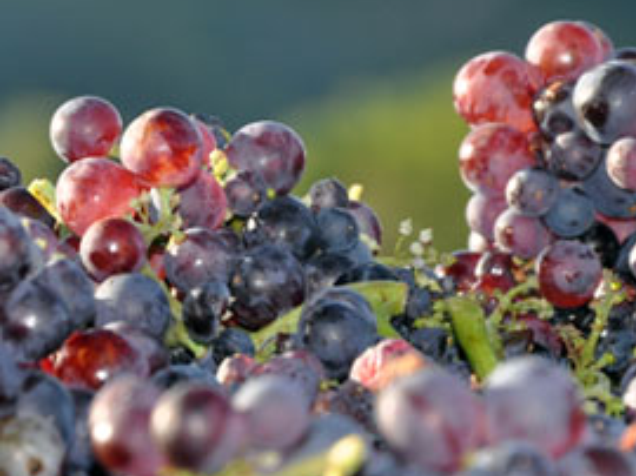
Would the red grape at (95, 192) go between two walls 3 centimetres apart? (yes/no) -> Yes
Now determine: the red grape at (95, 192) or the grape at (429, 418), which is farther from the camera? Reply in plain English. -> Between the red grape at (95, 192) and the grape at (429, 418), the greater distance from the camera belongs to the red grape.
